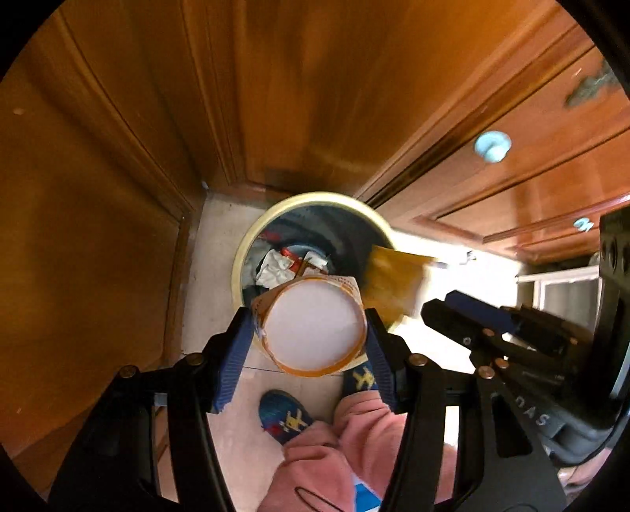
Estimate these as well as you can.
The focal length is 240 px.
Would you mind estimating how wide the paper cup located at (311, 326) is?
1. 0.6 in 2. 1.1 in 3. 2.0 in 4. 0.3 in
3
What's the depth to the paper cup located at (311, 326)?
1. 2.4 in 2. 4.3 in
2
